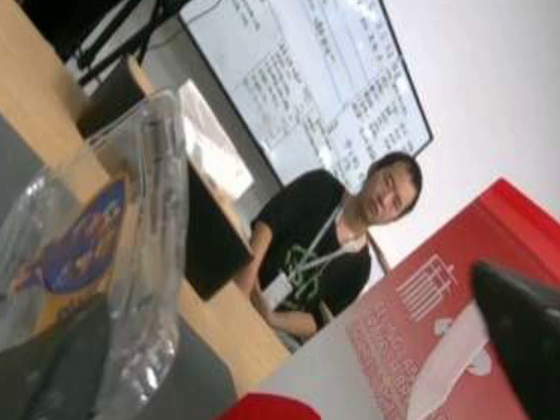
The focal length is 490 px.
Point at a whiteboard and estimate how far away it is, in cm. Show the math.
Position in the image: (300, 48)
Opposite edges: (236, 107), (387, 16)
Size in pixels = √((387 − 236)² + (107 − 16)²) = 176 px
True size ≈ 80.3 cm
Depth = focal length × true size ÷ size in pixels = 490 × 80.3 ÷ 176 = 223.6 cm
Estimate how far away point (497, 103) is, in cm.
273.4
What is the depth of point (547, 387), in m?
0.099
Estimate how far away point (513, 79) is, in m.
2.694
